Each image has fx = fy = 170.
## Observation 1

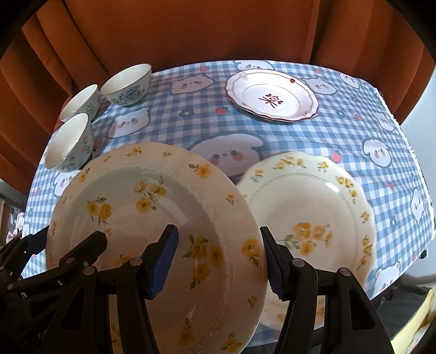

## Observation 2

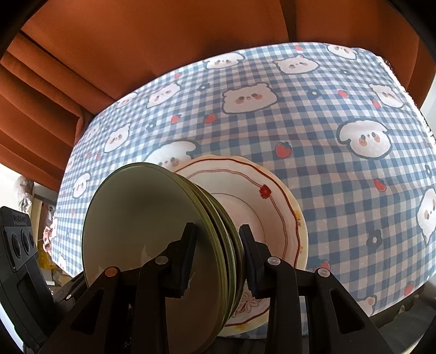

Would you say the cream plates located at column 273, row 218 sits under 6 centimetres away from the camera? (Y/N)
N.
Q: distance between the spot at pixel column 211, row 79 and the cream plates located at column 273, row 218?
33.5 centimetres.
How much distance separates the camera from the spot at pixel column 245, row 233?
10.1 centimetres.
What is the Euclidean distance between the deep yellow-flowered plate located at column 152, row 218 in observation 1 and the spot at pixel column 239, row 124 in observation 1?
20.9 centimetres.
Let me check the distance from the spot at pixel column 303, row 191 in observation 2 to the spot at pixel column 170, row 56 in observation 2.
47.6 centimetres.
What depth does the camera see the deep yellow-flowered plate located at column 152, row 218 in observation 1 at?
13.0 centimetres.
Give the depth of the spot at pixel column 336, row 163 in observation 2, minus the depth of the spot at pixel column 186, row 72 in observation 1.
-17.8 centimetres.
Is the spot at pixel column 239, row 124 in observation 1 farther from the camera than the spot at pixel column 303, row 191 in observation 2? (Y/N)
Y.
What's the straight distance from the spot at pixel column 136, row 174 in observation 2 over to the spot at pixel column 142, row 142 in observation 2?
25.4 centimetres.
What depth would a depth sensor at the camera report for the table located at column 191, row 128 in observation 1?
26.9 centimetres.
